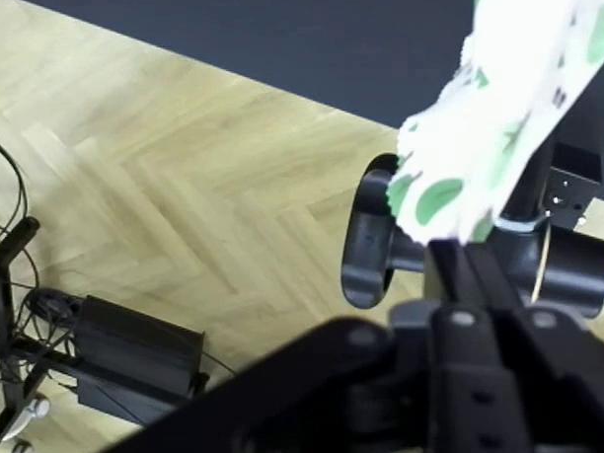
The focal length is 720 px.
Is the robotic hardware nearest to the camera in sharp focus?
No, it is blurry.
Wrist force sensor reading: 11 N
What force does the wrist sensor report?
11 N
Compute the depth of point (121,337) in camera coordinates. Measure in inches.
Approx. 82.2 in
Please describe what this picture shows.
A dark gripper holds a white cloth with green patterns above a light herringbone floor, with a dark surface along the top and black equipment and cables at the lower left.
How much distance separates the camera from point (50,373)? Measure in inches.
Approx. 98.1 in
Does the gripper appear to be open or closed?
Closed, on the fabric
In three-dimensional space, how far apart are point (335,238) and the point at (570,267)? Measure in inches.
Approx. 55.8 in
Which has the larger distance to the camera, point (335,238) or the point at (570,267)?
Point (335,238)
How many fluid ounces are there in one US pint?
16 fluid ounces
